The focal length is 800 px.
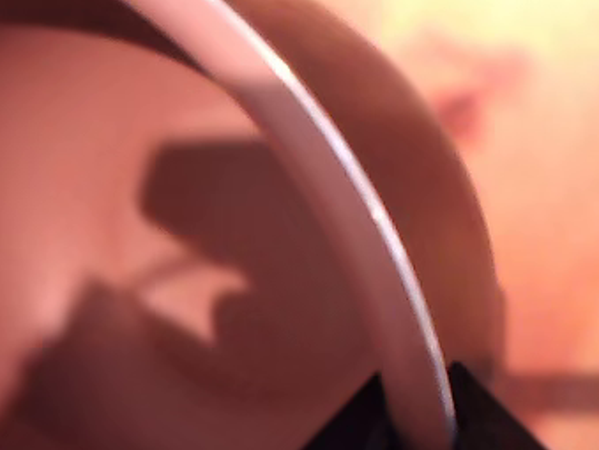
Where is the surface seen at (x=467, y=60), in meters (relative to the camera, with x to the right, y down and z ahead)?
(0.053, -0.053, 0.250)

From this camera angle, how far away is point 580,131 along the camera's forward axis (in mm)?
248

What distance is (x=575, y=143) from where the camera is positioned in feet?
0.82

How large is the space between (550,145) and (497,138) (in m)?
0.02

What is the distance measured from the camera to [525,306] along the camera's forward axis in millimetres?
265

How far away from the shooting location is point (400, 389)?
10.8 cm

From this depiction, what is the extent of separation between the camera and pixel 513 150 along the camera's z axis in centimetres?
25.3

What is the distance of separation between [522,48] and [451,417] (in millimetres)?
168

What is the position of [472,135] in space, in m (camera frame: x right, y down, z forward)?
(0.056, -0.029, 0.254)

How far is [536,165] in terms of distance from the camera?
0.25 meters

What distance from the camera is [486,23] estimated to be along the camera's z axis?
246mm

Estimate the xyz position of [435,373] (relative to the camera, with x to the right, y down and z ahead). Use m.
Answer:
(0.018, 0.020, 0.106)

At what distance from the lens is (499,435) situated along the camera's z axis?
10.2cm

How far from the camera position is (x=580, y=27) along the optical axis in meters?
0.24
